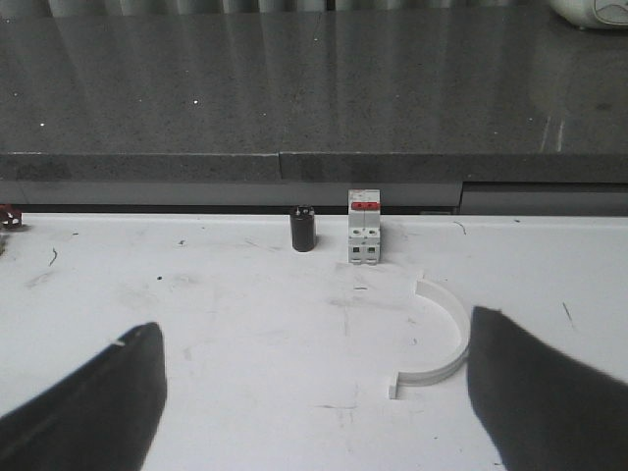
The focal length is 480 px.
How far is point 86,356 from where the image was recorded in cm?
47.8

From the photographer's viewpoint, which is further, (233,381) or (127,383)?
(233,381)

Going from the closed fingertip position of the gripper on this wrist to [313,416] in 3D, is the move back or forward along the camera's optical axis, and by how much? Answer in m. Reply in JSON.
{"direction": "forward", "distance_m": 0.301}

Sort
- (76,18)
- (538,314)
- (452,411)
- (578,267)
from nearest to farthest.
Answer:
(452,411)
(538,314)
(578,267)
(76,18)

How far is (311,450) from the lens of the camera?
39.4cm

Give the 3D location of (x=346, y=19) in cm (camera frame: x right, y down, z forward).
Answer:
(7.5, -42.9, 101.7)

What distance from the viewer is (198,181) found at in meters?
0.619

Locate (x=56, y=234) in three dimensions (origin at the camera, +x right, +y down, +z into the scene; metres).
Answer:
(-0.333, 0.013, 0.638)

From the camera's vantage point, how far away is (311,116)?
0.662 metres

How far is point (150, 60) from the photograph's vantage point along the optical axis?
2.854 ft

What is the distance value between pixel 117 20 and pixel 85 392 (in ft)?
3.875

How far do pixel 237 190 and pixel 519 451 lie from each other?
56.6 cm

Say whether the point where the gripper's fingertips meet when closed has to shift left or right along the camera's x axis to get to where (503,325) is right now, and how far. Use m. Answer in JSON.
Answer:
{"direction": "right", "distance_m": 0.039}

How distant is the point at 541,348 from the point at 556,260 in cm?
51.6

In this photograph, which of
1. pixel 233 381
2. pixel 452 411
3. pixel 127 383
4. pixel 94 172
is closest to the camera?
pixel 127 383

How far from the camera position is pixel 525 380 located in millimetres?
91

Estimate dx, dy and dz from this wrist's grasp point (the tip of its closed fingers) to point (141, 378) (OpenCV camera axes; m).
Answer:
(-0.038, 0.000, -0.015)

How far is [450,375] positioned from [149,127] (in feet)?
1.606

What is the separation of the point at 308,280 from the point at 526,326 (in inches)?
9.03

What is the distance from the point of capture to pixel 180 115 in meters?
0.683

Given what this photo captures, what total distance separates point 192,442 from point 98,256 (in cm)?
28.9

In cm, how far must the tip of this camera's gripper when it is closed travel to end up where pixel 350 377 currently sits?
34.9

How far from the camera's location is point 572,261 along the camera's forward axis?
1.809 feet

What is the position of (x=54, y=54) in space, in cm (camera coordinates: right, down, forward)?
(-48.3, -32.0, 91.9)

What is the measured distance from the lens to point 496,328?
10.3cm

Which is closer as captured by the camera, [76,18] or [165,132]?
[165,132]

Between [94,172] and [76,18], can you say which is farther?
[76,18]
